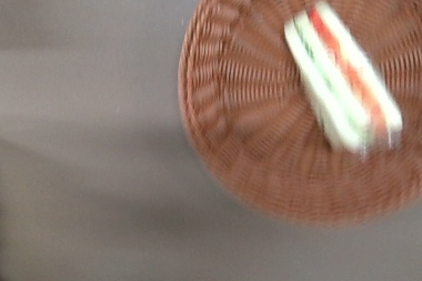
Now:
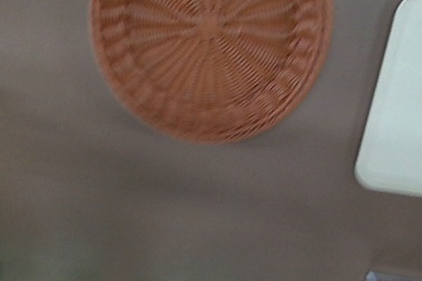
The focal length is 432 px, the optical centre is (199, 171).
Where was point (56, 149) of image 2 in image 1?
[127, 230]
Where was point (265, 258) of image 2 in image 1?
out of view
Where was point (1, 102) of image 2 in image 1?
[62, 178]
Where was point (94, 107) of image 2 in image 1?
[175, 180]
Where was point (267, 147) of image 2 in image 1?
[389, 222]
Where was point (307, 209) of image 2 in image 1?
out of view
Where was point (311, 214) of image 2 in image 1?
out of view
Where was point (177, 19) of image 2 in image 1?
[281, 75]
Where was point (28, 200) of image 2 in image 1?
out of view
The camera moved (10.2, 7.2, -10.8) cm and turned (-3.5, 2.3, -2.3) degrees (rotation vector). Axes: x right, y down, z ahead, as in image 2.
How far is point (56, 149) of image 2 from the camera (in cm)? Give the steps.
Match in image 1: (127, 230)
Lens distortion: small
With the camera's turn undone = (127, 230) rotated by (3.5, -2.3, 2.3) degrees = (108, 200)
Disparity in x = 108 − 56 = 52 px
Pixels from centre = 108 − 199 = -91 px
Depth = (focal length × move right − pixels from centre × move ahead) ÷ disparity = (432 × 10.2 − (-91) × (-10.8)) ÷ 52 = (4406.4 − 982.8) ÷ 52 = 3423.6 ÷ 52 = 65.8 cm
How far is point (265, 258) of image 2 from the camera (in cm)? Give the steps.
Match in image 1: out of view, so can't triangulate
Estimated depth ≈ 68.7 cm
